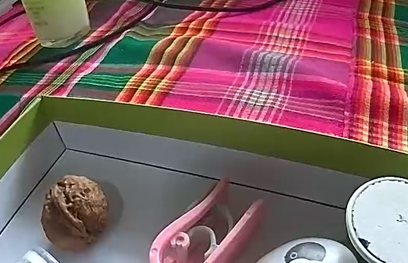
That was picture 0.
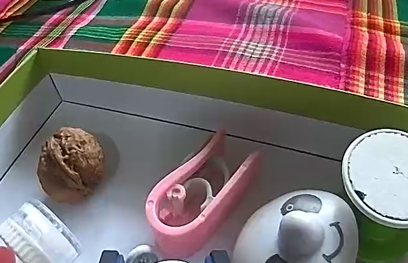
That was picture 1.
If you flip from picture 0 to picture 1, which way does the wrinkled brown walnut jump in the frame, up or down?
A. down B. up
B
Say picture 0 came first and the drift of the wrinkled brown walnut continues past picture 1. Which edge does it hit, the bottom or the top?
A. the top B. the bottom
A
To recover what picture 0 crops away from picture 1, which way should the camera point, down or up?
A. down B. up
A
